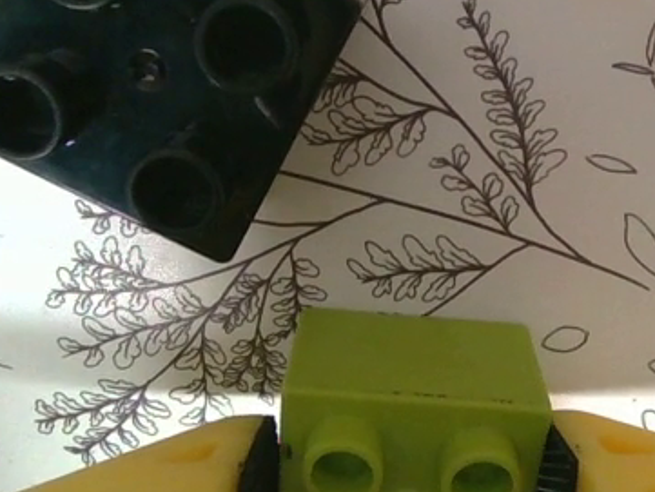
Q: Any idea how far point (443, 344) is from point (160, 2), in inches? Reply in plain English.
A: The actual distance between point (443, 344) and point (160, 2) is close to 2.1 in.
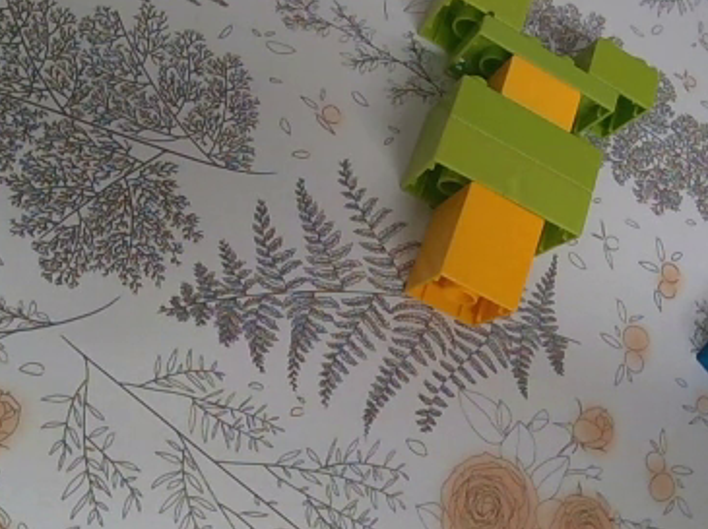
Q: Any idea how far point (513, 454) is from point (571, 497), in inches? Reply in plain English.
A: The actual distance between point (513, 454) and point (571, 497) is close to 1.2 in.
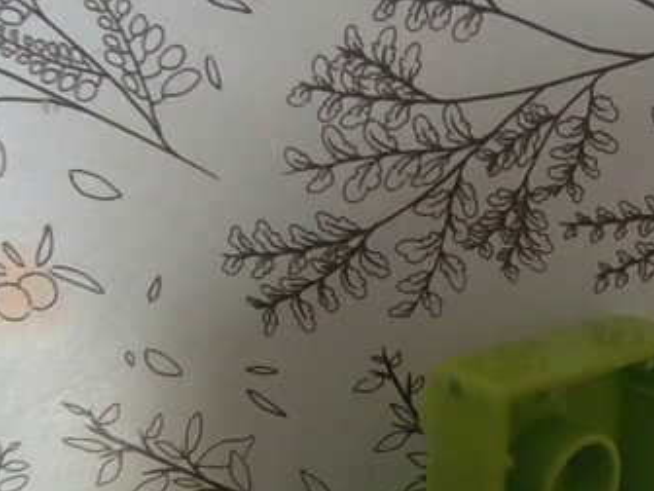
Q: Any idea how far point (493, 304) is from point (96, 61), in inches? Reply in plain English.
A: The actual distance between point (493, 304) and point (96, 61) is close to 2.2 in.
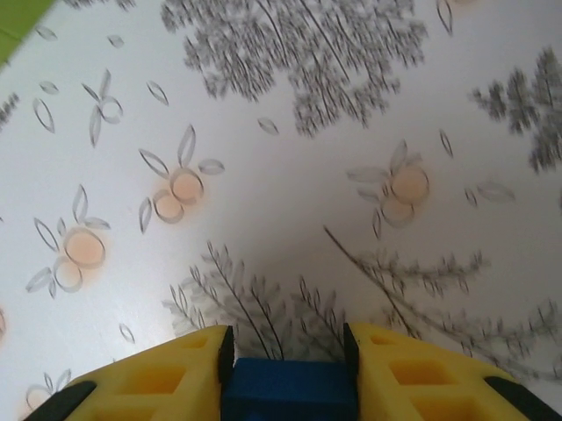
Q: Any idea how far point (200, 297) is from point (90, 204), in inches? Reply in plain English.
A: The actual distance between point (200, 297) and point (90, 204) is close to 1.7 in.
